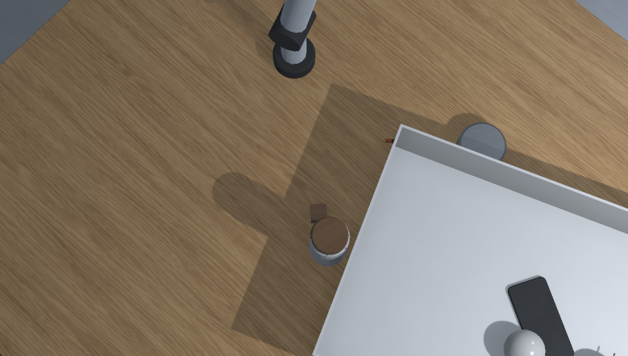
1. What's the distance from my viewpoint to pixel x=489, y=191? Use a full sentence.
The photo places pixel x=489, y=191 at a depth of 1.36 m.
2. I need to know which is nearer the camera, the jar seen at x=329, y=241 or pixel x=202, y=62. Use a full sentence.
Of the jar seen at x=329, y=241 and pixel x=202, y=62, the lower depth value goes to the jar seen at x=329, y=241.
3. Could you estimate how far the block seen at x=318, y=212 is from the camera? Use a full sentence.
Looking through the camera, the block seen at x=318, y=212 is about 1.32 m away.
